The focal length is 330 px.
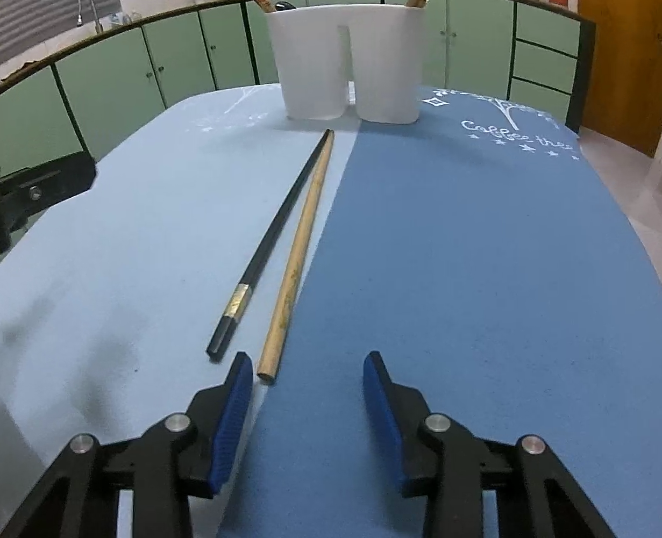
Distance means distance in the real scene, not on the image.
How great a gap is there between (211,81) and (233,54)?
295mm

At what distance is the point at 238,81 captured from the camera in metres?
1.882

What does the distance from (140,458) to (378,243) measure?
0.154 m

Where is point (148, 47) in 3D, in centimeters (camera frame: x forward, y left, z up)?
(115.5, 86.3, 110.6)

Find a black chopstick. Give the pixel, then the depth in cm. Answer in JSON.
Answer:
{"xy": [272, 238], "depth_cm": 18.7}

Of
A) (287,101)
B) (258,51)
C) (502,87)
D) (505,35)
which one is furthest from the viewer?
(258,51)

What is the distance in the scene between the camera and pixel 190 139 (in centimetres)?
32.2

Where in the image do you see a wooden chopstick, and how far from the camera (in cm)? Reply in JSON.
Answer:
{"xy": [300, 257], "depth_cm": 17.4}

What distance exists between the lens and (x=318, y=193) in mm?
216

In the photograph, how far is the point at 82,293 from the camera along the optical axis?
0.171 meters

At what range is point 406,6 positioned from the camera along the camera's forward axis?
211 mm

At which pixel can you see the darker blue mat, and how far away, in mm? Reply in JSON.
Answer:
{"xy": [495, 279], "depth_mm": 159}

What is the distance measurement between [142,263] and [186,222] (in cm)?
4.3

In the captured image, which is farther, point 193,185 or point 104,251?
point 193,185

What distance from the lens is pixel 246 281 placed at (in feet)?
0.533

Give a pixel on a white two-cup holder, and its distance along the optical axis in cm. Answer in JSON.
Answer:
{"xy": [388, 63], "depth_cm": 25.9}

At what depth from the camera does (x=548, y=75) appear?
126.5 centimetres

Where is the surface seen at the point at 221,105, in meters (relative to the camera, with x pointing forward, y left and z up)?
(0.397, 0.146, 0.228)

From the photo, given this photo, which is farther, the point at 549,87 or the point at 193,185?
the point at 549,87

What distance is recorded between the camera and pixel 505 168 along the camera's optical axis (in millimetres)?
237

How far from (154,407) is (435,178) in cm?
22.6
